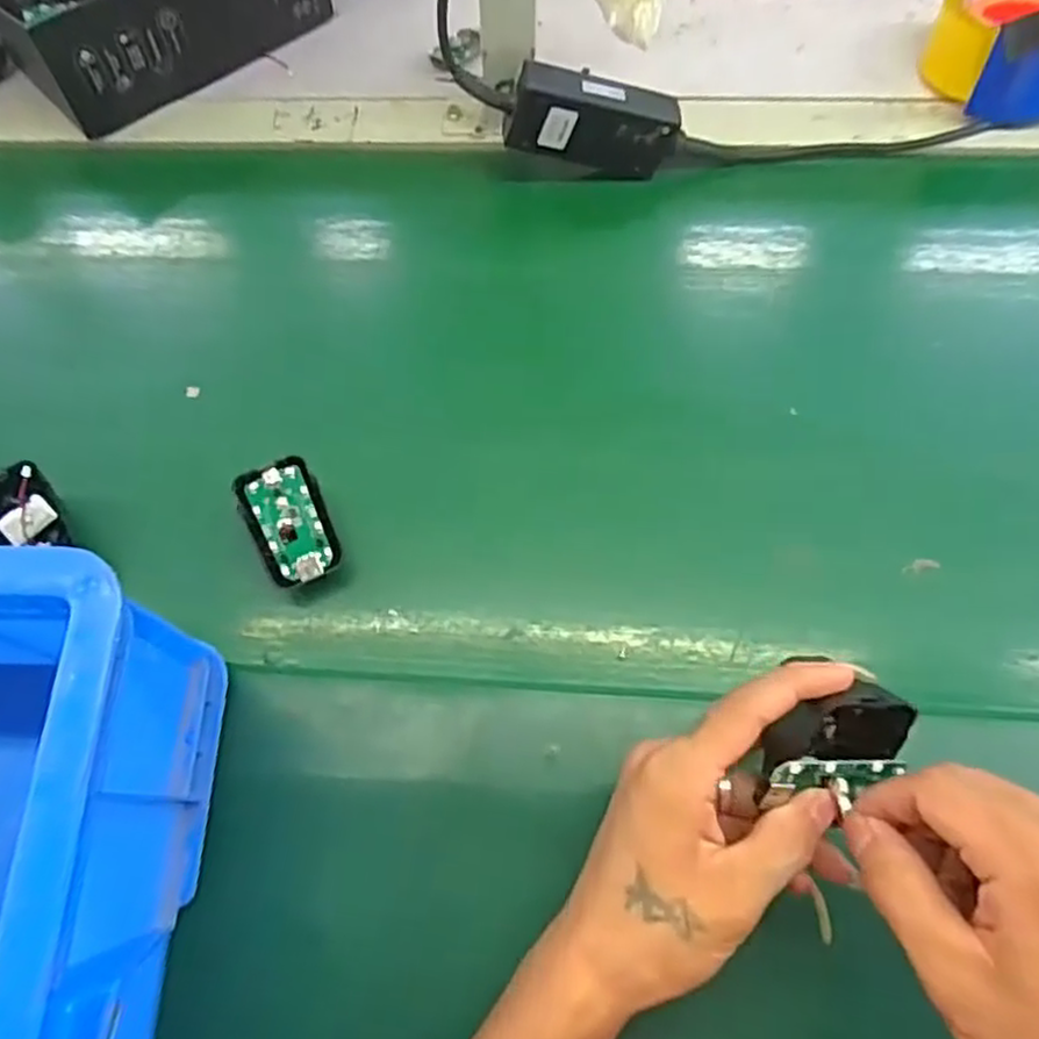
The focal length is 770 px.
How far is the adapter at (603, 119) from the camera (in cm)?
53.5
